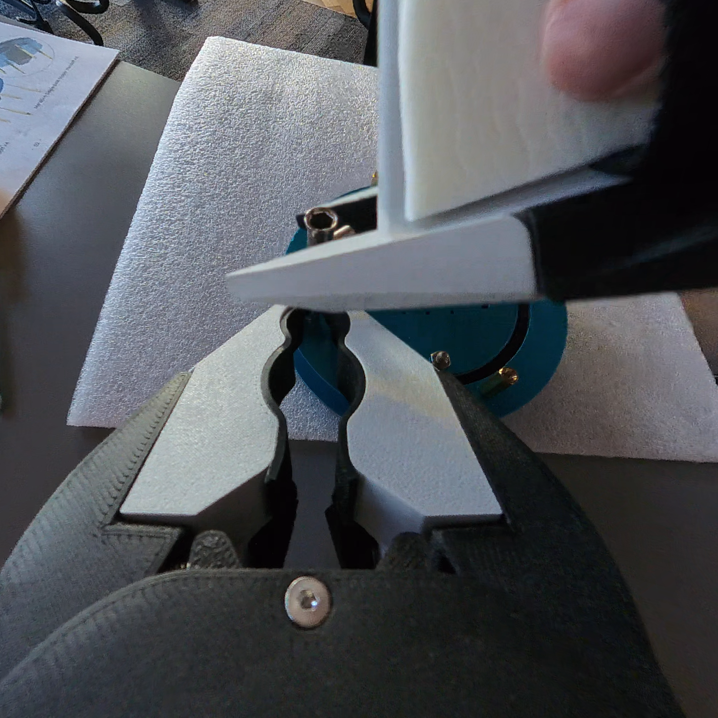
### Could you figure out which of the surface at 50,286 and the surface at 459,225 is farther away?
The surface at 50,286.

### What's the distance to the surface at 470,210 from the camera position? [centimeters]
Around 6.5 centimeters.

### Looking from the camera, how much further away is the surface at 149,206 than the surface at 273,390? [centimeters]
Around 9.1 centimeters.

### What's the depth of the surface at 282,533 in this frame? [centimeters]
Around 14.5 centimeters.

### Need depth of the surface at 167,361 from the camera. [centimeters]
Around 16.0 centimeters.

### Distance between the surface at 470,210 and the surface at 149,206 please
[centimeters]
Around 18.9 centimeters.

